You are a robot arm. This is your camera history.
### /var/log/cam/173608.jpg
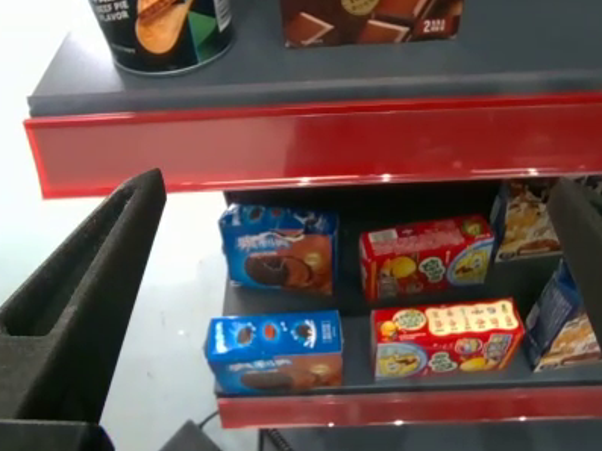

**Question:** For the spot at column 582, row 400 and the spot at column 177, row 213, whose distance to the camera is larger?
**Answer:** the spot at column 177, row 213

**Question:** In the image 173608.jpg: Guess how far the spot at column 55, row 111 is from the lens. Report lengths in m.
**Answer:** The camera is 0.260m from the spot at column 55, row 111.

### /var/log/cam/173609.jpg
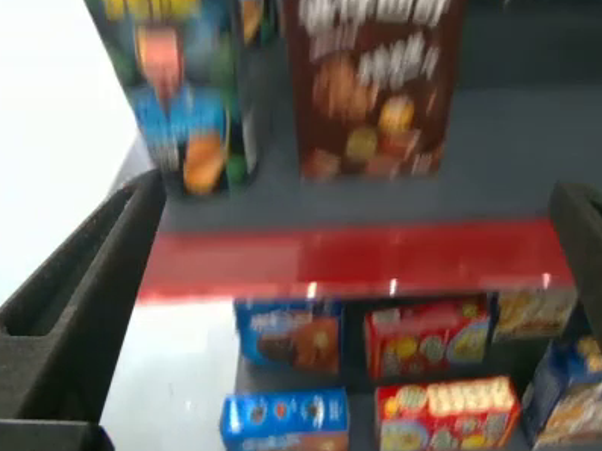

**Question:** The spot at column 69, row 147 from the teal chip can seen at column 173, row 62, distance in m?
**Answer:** Somewhere around 1.885m.

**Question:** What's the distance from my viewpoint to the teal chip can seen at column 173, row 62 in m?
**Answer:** The camera is 0.259m from the teal chip can seen at column 173, row 62.

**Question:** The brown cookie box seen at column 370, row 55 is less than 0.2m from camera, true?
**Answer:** no

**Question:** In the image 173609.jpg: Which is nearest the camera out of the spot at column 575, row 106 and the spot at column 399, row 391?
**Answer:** The spot at column 575, row 106, it seems.

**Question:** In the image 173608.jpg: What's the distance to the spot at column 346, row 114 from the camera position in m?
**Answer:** The depth is 0.236m.

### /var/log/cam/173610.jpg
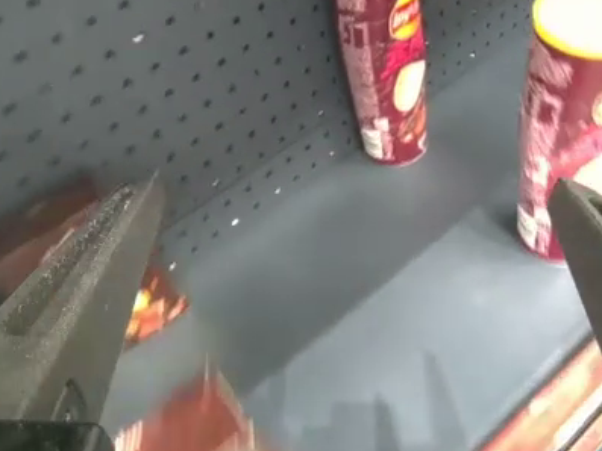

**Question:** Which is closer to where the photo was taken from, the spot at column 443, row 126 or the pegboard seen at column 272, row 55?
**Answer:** The pegboard seen at column 272, row 55 is closest.

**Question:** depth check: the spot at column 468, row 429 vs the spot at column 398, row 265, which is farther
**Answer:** The spot at column 398, row 265 is more distant.

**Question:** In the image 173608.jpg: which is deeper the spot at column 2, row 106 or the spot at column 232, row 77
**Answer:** The spot at column 2, row 106 is more distant.

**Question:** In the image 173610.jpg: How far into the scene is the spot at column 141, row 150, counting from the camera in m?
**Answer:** About 0.402m from the camera.

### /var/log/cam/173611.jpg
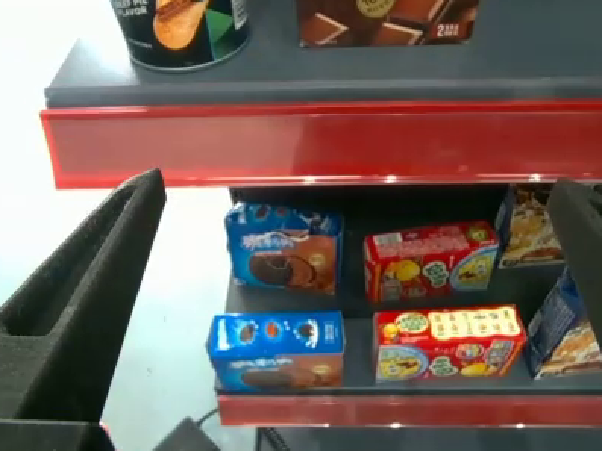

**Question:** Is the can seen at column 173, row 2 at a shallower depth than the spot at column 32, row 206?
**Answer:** yes

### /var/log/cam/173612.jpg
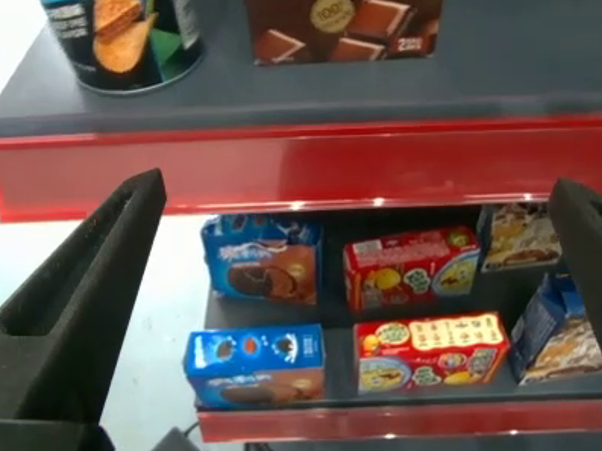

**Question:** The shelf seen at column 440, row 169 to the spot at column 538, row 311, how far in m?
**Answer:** They're about 0.322m apart.

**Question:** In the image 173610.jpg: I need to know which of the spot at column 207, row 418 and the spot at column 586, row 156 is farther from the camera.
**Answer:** That's the spot at column 586, row 156.

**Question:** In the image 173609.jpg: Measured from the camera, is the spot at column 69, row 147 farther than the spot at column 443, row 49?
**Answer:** yes

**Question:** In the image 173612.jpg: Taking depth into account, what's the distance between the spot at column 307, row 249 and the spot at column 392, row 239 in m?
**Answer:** 0.100m or so.

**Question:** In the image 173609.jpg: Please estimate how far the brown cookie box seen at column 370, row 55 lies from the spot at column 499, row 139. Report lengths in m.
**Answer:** Looks like 0.133m.

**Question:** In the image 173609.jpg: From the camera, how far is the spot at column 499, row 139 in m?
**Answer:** 0.336m or so.

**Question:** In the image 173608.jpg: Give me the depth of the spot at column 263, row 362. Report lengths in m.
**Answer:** 0.514m from the camera.

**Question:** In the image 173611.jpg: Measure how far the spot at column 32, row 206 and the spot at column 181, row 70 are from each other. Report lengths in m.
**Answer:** About 1.401m apart.

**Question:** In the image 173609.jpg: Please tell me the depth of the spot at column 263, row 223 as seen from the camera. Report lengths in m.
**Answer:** Maybe 0.302m.

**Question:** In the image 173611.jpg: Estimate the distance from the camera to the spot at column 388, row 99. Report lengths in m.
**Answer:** Roughly 0.243m.

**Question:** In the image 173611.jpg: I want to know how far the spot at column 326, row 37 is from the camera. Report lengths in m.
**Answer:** The camera is 0.257m from the spot at column 326, row 37.

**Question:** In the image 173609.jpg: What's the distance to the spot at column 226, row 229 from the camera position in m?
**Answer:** The camera is 0.302m from the spot at column 226, row 229.

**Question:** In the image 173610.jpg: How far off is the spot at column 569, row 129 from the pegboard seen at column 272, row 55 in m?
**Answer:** The distance is about 0.247m.

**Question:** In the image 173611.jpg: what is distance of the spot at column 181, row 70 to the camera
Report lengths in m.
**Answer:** I'd estimate 0.260m.

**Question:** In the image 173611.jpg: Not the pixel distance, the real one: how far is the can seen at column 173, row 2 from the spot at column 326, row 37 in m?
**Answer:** Estimated: 0.078m.

